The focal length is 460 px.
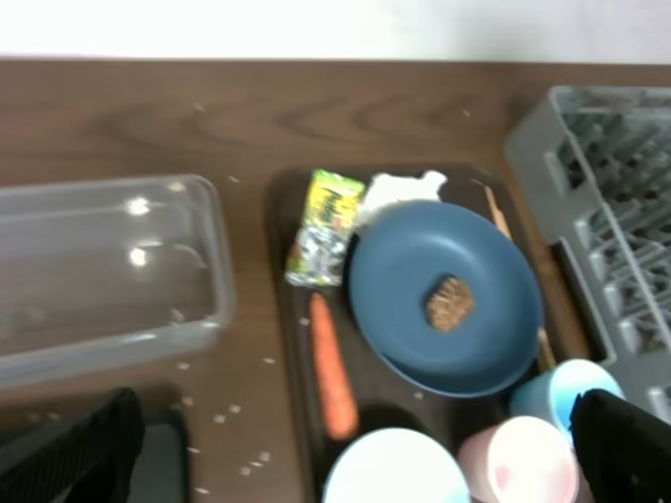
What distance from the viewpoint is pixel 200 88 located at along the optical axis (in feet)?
1.802

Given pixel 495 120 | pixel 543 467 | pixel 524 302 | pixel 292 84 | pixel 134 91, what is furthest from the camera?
pixel 495 120

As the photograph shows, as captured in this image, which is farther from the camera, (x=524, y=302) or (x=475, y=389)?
(x=524, y=302)

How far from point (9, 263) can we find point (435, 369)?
0.405m

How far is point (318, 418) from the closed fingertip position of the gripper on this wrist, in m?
0.338

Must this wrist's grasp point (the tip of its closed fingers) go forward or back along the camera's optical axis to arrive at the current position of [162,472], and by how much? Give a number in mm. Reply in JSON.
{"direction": "forward", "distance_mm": 277}

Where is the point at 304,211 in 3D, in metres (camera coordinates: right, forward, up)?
(-0.034, 0.501, 0.043)

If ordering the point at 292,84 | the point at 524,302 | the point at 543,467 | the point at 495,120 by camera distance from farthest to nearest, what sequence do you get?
the point at 495,120 > the point at 292,84 > the point at 524,302 > the point at 543,467

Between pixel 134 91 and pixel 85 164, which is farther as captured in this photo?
pixel 134 91

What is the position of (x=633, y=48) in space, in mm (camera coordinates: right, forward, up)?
(496, 720, 338)

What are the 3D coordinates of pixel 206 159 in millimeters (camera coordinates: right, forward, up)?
(-142, 509, 101)

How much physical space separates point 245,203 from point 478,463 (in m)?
0.338

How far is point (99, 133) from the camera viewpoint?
1.630 feet

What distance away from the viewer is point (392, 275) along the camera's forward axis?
482mm

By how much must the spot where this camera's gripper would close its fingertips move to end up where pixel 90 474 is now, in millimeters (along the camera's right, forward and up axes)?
(-47, -15, -5)

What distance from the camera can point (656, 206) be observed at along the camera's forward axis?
59.6 centimetres

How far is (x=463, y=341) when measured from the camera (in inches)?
18.43

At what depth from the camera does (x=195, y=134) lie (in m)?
0.519

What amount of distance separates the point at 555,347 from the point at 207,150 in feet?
1.460

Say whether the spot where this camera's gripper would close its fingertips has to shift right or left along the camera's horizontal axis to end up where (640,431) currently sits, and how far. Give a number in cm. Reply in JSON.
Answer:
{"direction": "right", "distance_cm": 4.6}

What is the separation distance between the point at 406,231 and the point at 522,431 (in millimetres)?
224

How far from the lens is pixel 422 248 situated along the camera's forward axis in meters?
0.501

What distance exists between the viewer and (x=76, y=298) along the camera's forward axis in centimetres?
41.6

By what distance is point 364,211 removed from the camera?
50.8cm

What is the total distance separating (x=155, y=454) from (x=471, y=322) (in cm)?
32.3

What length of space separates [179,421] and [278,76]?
1.372 feet

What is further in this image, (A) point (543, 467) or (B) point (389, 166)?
(B) point (389, 166)
